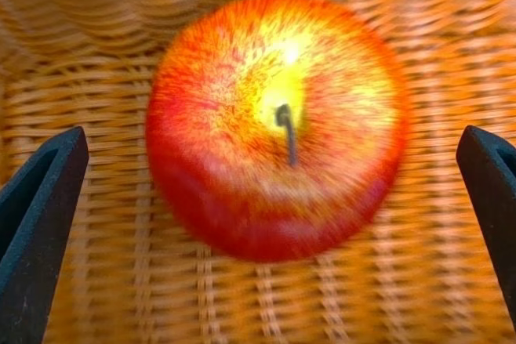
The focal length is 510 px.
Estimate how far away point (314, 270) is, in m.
0.20
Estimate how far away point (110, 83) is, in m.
0.20
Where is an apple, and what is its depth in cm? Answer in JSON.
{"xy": [276, 114], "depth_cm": 13.2}
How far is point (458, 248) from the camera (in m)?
0.20
